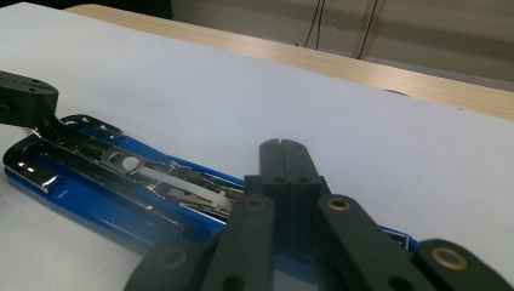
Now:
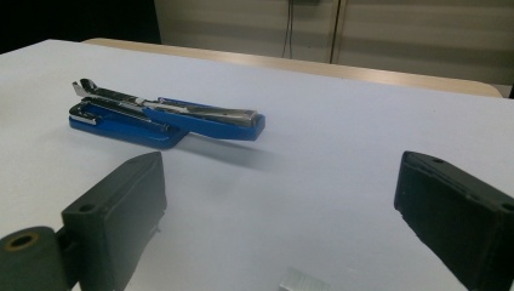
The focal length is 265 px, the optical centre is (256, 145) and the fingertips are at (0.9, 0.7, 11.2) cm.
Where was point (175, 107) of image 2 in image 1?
[198, 187]
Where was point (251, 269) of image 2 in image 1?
out of view
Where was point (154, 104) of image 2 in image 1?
[158, 176]
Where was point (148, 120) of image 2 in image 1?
[145, 206]
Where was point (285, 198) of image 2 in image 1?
out of view
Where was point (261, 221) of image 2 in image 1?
out of view
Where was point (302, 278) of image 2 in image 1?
out of view
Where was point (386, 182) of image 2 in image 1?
out of view
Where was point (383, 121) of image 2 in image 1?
out of view
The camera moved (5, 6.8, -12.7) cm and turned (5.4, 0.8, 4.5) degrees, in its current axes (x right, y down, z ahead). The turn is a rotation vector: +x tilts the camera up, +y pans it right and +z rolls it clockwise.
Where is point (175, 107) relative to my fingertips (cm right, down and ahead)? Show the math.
In image 1: (198, 187)
Lens distortion: small
Corrected for the turn = (198, 187) rotated by (-5.4, -0.8, -4.5) degrees = (197, 218)
Shift in y = 218 - 107 = 111 px
Pixels from centre = 218 - 145 = 73 px
Depth = (focal length * move down - pixels from centre * move ahead) / shift = (265 * 6.8 - 73 * (-12.7)) / 111 = (1802 - (-927.1)) / 111 = 2729.1 / 111 = 24.6 cm
Right of the camera = (x - centre x) * depth / focal length = (175 - 256) * 24.6 / 265 = -7.5 cm
Down from the camera = (y - centre y) * depth / focal length = (107 - 145) * 24.6 / 265 = -3.5 cm
Offset = (right, down, depth) - fingertips = (-7.5, -3.5, 24.6) - (0.9, 0.7, 11.2) = (-8.4, -4.2, 13.4) cm
Is that point where the fingertips would close? no
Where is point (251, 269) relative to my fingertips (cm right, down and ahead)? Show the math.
In image 1: out of view, so can't triangulate
Estimated depth ~ 15.4 cm
Right of the camera = (x - centre x) * depth / focal length = (251 - 256) * 15.4 / 265 = -0.3 cm
Down from the camera = (y - centre y) * depth / focal length = (269 - 145) * 15.4 / 265 = 7.2 cm
Offset = (right, down, depth) - fingertips = (-0.3, 7.2, 15.4) - (0.9, 0.7, 11.2) = (-1.2, 6.5, 4.2) cm
Is that point where the fingertips would close? no
